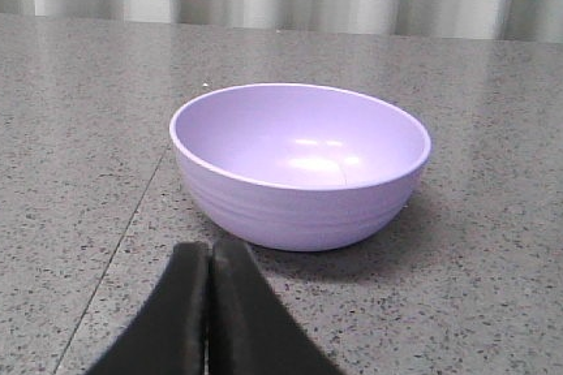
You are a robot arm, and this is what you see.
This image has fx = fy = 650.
**Question:** The bowl — how wide is it in reality?
**Answer:** 115 mm

**Question:** Checking: how far is the bowl from my camera right now?
**Answer:** 387 mm

